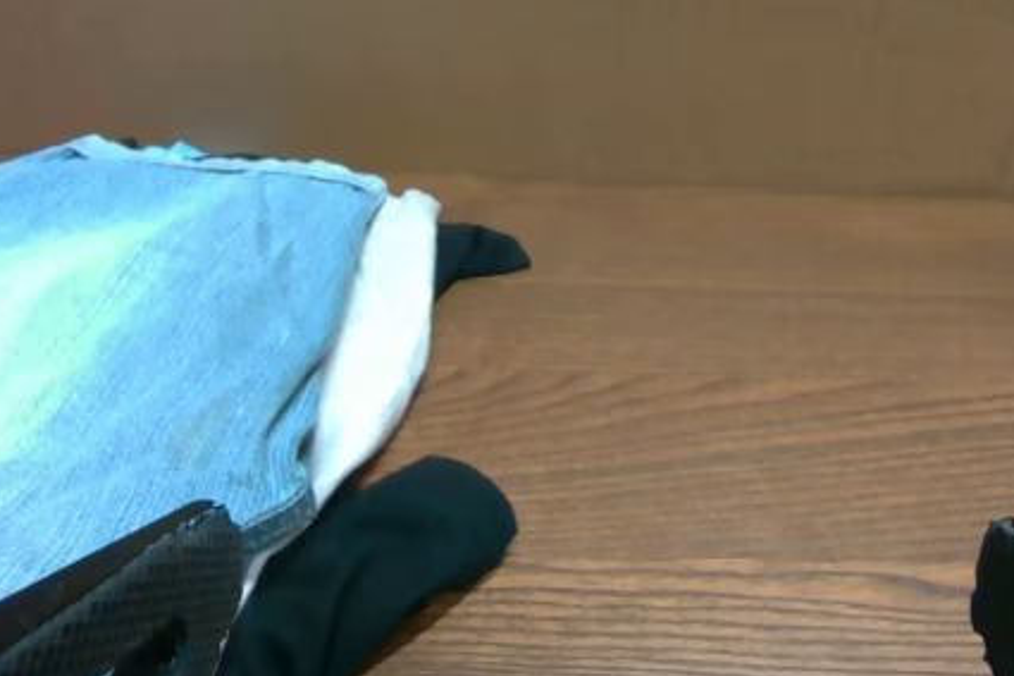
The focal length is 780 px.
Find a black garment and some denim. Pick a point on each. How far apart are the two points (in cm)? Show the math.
Black garment: pixel (406, 536), depth ≈ 27.2 cm
Denim: pixel (99, 297), depth ≈ 33.5 cm
Offset in the image plane ≈ 17.2 cm
Depth offset = 33.5 − 27.2 = 6.3 cm
Straight-line distance = √(offset in the image plane² + depth offset²) = √(17.2² + 6.3²) = 18.3 cm
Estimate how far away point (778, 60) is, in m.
0.580
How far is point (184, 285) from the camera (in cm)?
34.6
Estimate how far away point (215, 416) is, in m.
0.269
